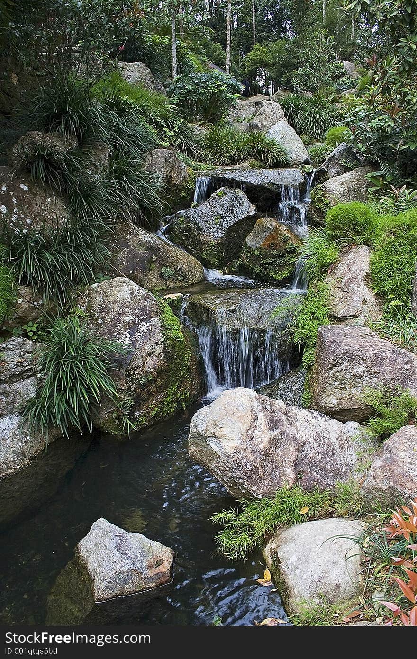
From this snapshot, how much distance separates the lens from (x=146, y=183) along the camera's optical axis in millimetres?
7645

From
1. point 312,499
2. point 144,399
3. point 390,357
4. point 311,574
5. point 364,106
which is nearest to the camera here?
point 311,574

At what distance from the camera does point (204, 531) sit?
12.5 ft

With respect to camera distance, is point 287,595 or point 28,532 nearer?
point 287,595

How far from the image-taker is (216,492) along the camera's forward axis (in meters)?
4.26

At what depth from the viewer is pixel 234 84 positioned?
1146 cm

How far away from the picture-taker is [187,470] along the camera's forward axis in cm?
456

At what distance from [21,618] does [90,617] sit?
0.53 metres

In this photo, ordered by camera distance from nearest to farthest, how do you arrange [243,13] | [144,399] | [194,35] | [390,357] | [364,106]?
[390,357]
[144,399]
[364,106]
[194,35]
[243,13]

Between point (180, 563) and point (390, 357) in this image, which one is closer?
point (180, 563)

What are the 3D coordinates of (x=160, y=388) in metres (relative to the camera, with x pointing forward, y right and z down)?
(5.36, -0.61, 0.75)

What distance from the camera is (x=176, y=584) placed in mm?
3303

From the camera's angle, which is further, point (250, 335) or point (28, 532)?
point (250, 335)

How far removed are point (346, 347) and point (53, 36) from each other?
6742mm

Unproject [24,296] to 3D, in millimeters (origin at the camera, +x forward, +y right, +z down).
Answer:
(5422, -2354, -424)

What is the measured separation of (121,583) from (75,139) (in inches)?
259

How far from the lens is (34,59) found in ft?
24.8

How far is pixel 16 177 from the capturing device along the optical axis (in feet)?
20.6

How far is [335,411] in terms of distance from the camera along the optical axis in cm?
441

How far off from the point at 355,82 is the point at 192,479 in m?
15.5

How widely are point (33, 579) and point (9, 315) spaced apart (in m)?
3.02

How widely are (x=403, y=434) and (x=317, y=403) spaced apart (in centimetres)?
114

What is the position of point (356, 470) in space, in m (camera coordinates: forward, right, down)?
(3.85, 1.34, 1.28)
